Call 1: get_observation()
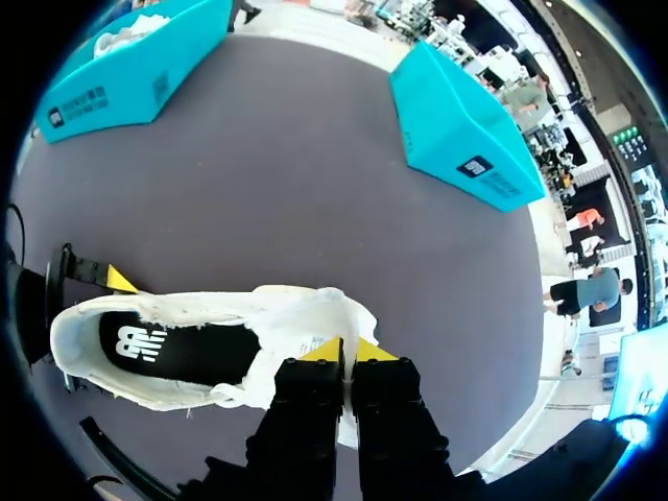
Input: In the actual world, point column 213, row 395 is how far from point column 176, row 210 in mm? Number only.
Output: 188
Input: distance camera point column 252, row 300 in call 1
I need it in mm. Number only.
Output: 166
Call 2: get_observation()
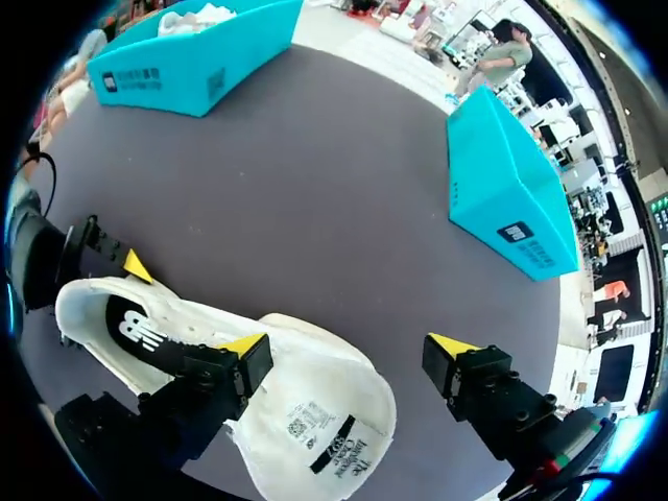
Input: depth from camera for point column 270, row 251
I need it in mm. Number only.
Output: 221
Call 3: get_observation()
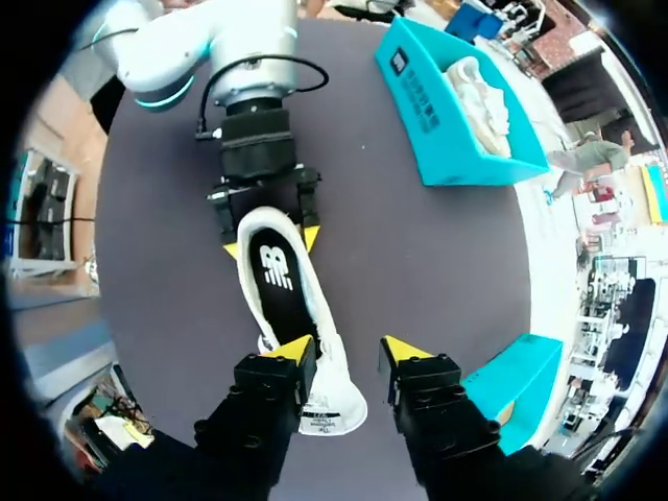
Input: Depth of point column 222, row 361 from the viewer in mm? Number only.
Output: 265
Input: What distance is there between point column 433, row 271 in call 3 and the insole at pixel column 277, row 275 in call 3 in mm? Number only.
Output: 255
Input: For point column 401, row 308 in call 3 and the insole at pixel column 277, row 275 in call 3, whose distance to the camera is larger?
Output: point column 401, row 308 in call 3
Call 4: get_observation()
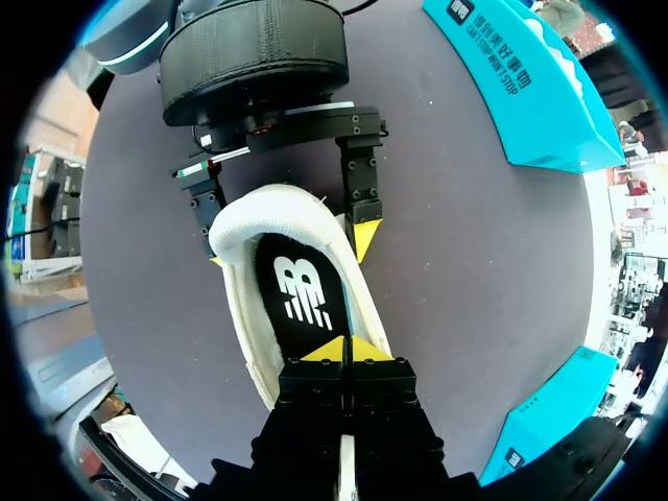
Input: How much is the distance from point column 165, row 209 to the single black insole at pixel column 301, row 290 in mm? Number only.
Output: 175
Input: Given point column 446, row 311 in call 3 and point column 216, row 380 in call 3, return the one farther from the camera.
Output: point column 446, row 311 in call 3
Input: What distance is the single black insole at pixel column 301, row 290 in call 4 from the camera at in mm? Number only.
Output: 147
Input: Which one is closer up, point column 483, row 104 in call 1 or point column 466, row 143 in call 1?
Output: point column 466, row 143 in call 1
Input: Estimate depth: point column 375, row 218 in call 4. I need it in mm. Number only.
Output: 144
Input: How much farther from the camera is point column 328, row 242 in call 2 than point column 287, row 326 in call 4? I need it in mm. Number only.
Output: 94
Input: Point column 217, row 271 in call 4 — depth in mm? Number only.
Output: 178
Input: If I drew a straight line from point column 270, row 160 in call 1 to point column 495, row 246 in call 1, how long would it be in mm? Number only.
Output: 467
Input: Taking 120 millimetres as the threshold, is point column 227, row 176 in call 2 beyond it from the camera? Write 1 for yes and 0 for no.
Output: 1
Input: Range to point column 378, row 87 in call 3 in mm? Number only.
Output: 355
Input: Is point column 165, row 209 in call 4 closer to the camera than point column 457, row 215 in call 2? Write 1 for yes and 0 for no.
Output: 1
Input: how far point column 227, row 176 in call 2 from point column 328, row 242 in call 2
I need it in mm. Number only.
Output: 146
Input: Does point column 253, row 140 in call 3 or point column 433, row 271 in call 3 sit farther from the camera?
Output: point column 433, row 271 in call 3
